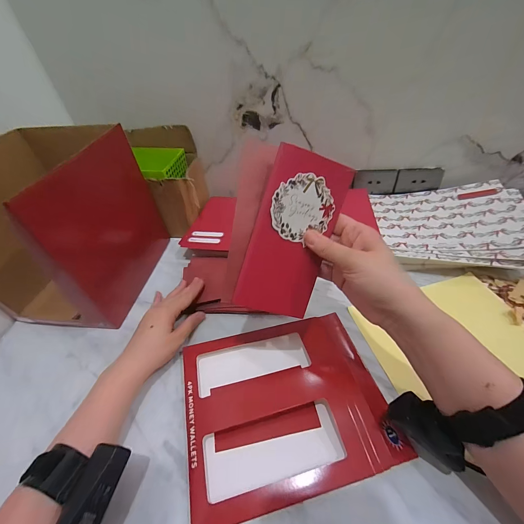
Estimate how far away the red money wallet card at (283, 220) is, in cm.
28.8
